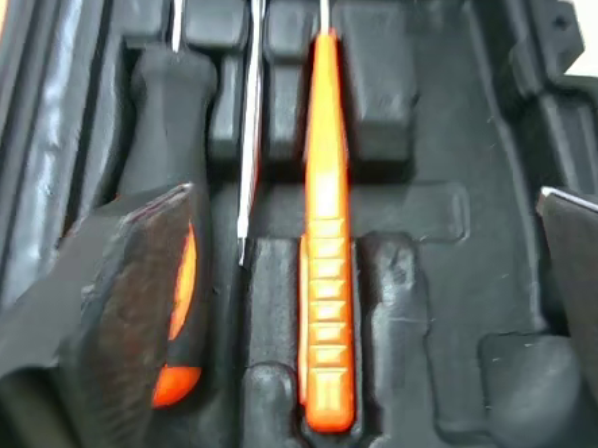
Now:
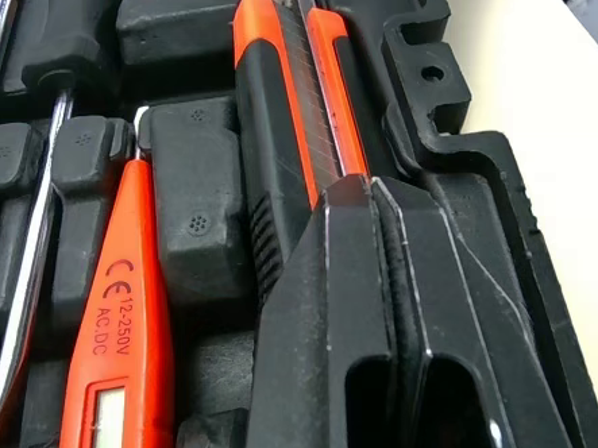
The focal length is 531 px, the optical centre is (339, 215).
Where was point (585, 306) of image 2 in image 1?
out of view
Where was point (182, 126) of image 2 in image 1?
[366, 25]
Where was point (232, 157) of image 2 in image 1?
[405, 57]
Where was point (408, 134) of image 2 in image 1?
[533, 66]
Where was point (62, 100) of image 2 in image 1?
out of view
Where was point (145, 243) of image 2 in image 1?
[340, 109]
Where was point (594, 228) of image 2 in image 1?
out of view
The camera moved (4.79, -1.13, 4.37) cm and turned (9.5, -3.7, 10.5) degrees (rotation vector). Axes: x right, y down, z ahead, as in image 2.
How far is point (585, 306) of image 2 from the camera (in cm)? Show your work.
In image 1: out of view, so can't triangulate
Estimated depth ≈ 11.1 cm
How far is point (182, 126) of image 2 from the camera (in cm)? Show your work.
In image 1: (366, 25)
Lens distortion: small
With the camera's turn undone = (366, 25) rotated by (-9.5, 3.7, -10.5) degrees = (373, 114)
Disparity in x = 373 - 182 = 191 px
Pixels from centre = 373 - 339 = 34 px
Depth = (focal length · move right - pixels from centre · move ahead) / disparity = (531 · 4.79 - 34 · 4.37) / 191 = (2543.49 - 148.58) / 191 = 2394.91 / 191 = 12.5 cm
